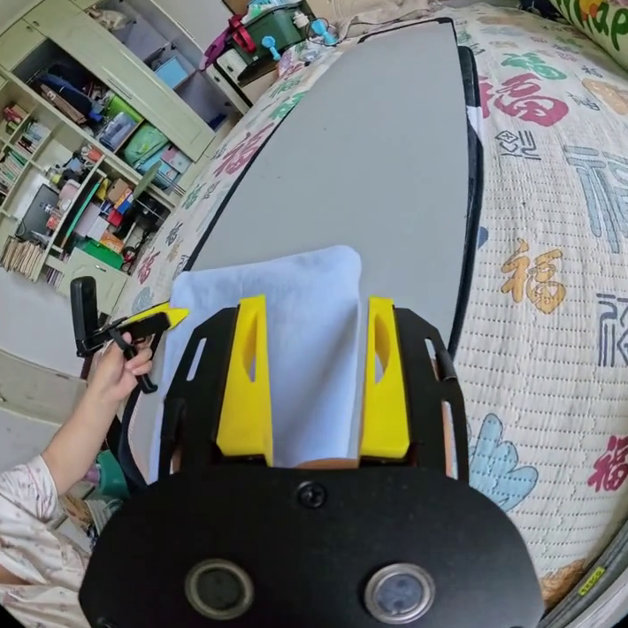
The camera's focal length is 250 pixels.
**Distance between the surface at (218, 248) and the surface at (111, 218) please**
Between the surface at (218, 248) and the surface at (111, 218), the distance is 383.7 cm.

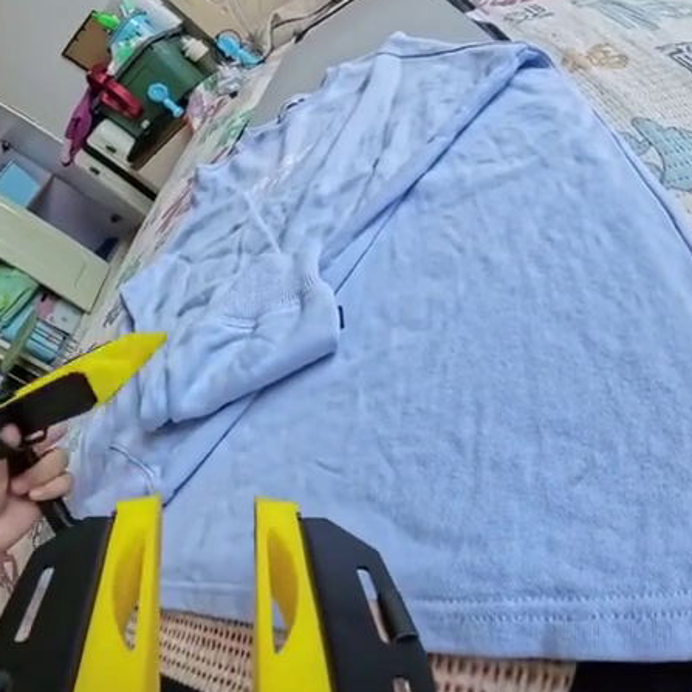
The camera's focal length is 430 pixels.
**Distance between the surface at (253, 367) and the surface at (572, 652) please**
Between the surface at (253, 367) and the surface at (572, 652), the distance is 40.4 cm.

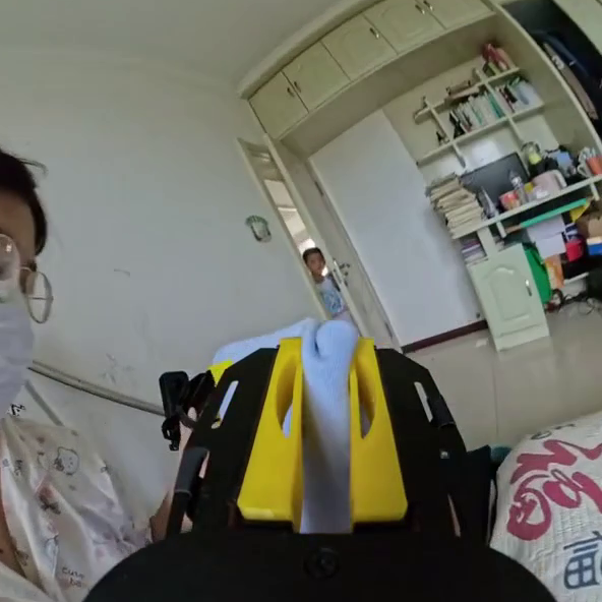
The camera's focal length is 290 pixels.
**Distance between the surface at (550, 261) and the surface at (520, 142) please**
Between the surface at (550, 261) and the surface at (520, 142), the distance is 162.9 cm.

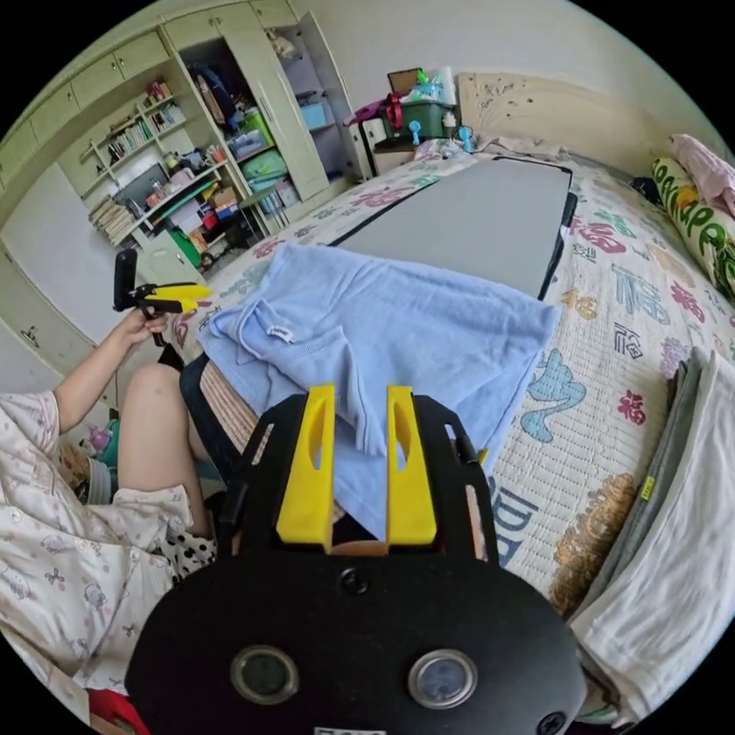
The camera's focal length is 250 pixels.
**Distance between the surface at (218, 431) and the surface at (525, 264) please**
Between the surface at (218, 431) and the surface at (525, 264), the distance is 97.9 cm.

